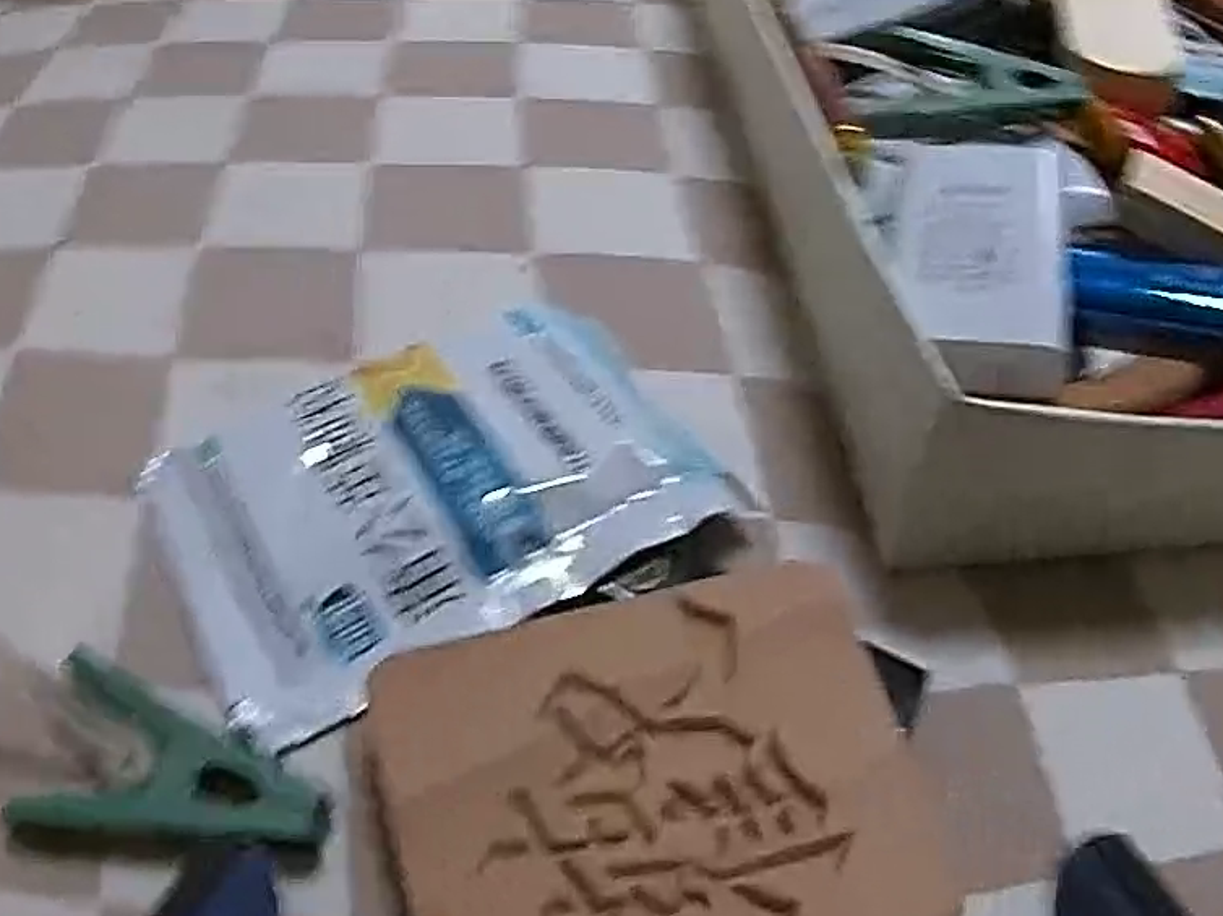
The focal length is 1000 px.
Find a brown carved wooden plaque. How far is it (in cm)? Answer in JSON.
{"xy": [657, 814], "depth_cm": 13.3}
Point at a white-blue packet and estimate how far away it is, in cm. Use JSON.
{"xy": [425, 498], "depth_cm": 16.7}
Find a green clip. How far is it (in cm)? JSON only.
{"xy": [166, 796], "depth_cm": 13.0}
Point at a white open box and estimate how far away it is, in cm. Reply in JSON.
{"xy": [904, 367], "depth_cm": 16.2}
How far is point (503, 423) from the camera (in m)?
0.177
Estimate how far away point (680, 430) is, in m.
0.183
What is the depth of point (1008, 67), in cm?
20.4
